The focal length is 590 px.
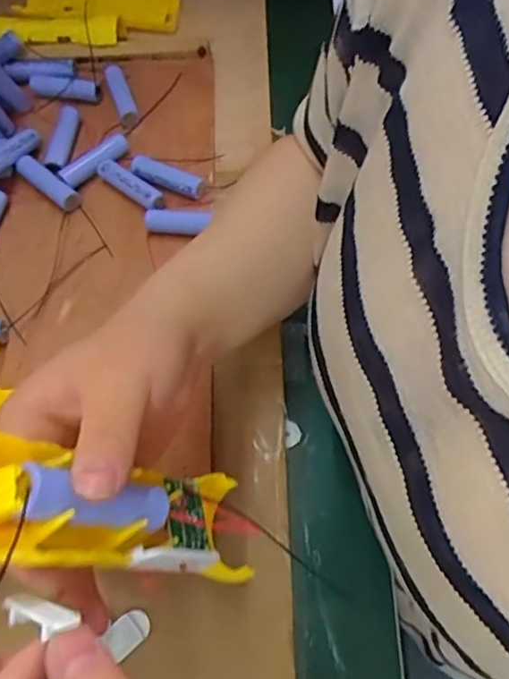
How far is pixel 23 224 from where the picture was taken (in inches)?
20.35

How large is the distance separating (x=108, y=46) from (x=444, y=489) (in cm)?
53.3

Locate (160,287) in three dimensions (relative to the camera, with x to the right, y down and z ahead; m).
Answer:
(-0.048, -0.027, 0.309)

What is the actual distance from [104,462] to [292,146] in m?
0.276

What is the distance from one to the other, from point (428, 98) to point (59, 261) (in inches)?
14.15

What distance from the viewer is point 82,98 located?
1.831 feet

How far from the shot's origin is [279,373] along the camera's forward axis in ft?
1.489

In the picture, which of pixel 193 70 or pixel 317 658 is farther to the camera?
pixel 193 70

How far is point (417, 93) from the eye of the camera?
235 millimetres

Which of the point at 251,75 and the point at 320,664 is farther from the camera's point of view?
the point at 251,75

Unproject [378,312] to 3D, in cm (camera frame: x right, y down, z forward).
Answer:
(5.5, -1.2, 25.6)

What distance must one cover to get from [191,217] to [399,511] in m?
0.315

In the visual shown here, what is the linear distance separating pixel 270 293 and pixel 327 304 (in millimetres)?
59

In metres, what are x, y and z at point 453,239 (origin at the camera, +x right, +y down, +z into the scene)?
(0.075, -0.038, 0.216)

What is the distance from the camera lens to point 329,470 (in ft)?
1.451

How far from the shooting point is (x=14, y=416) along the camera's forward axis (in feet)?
0.817

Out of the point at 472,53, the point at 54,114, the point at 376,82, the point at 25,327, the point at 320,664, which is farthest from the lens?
the point at 54,114

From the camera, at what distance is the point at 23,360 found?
0.461 m

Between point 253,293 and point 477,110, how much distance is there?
0.564 feet

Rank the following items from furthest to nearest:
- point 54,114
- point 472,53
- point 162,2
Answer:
point 162,2 → point 54,114 → point 472,53

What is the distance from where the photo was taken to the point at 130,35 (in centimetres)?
59.4

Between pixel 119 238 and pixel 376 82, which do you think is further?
pixel 119 238

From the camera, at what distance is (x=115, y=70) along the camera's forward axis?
0.570 meters
